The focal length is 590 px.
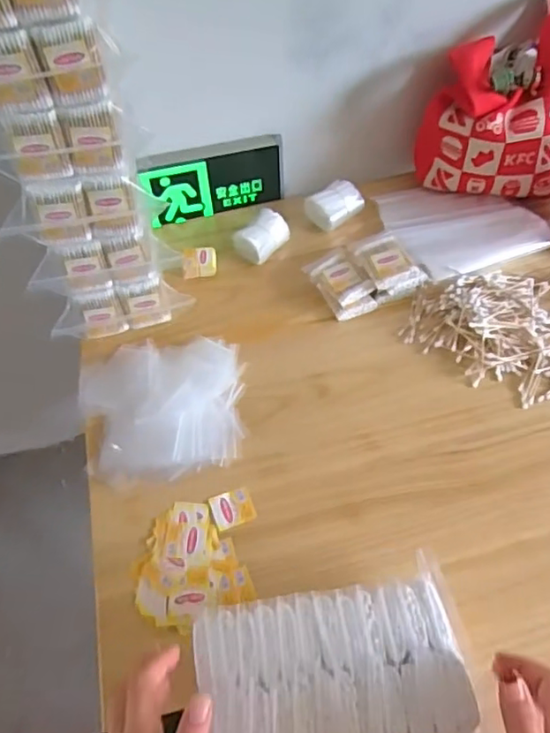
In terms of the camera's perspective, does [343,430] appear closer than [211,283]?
Yes

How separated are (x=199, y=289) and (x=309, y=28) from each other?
38.2cm

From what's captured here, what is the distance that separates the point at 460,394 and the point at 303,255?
32.1 cm

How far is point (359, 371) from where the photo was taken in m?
0.72

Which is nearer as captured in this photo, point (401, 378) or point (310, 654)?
point (310, 654)

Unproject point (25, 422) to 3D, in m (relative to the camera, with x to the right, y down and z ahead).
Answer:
(-0.617, 0.138, 1.444)

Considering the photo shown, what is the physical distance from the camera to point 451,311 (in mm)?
744

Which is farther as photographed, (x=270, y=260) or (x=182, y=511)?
(x=270, y=260)

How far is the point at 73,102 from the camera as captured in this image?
57.3cm

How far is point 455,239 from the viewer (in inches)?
32.43

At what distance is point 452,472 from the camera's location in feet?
2.06

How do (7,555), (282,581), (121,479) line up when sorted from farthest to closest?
(7,555) → (121,479) → (282,581)

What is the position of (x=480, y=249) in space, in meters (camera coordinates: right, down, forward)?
(0.283, -0.161, 0.805)

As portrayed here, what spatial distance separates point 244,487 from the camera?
2.079 ft

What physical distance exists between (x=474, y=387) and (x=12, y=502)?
93.3cm

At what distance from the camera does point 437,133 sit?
84.9 cm

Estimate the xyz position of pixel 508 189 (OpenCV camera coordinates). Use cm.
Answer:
(34.1, -25.9, 85.6)

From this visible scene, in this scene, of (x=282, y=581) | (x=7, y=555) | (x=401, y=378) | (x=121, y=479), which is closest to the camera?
(x=282, y=581)

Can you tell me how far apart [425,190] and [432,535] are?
1.788 ft

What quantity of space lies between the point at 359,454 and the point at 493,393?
6.82 inches

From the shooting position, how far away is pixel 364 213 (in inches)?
34.71

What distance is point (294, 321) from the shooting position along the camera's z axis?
76.1cm

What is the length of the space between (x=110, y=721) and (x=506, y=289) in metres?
0.62
